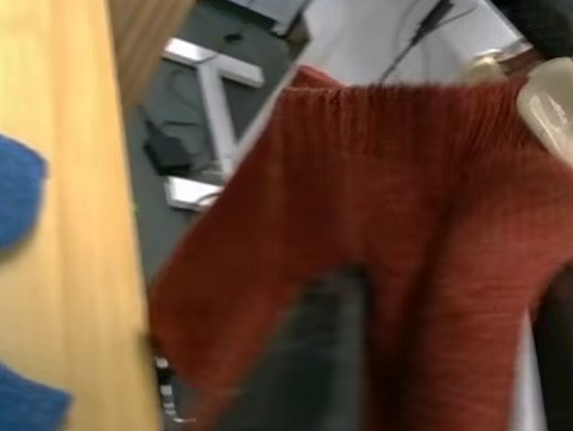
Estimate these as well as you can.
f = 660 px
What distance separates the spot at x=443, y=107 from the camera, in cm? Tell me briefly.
The distance between the lens and the spot at x=443, y=107 is 9.6 cm.
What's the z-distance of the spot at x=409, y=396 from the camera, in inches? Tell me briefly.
Looking through the camera, the spot at x=409, y=396 is about 3.2 in away.
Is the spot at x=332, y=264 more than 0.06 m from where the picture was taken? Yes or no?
yes
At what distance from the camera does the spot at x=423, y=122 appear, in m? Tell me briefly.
From the viewpoint of this photo, the spot at x=423, y=122 is 0.097 m away.
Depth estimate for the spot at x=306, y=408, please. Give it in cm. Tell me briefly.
Relative to the camera, the spot at x=306, y=408 sits at a depth of 6.7 cm.
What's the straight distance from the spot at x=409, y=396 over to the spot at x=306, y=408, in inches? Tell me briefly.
The spot at x=306, y=408 lies at a distance from the spot at x=409, y=396 of about 0.8 in.
